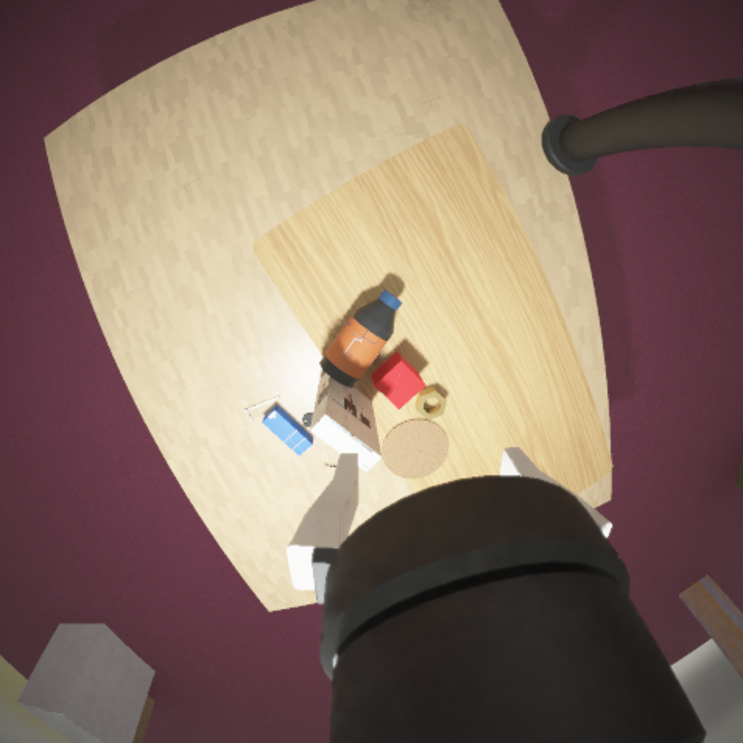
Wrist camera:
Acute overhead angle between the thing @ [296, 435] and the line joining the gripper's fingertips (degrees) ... 48
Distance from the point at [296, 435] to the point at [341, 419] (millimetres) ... 156
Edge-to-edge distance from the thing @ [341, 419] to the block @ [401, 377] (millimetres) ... 27
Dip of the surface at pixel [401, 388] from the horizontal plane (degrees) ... 0
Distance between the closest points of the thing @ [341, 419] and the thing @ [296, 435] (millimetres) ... 68
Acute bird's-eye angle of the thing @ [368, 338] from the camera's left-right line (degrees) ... 55
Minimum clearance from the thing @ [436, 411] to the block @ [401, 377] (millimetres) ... 18
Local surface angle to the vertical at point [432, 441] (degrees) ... 90
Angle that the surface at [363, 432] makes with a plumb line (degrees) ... 1
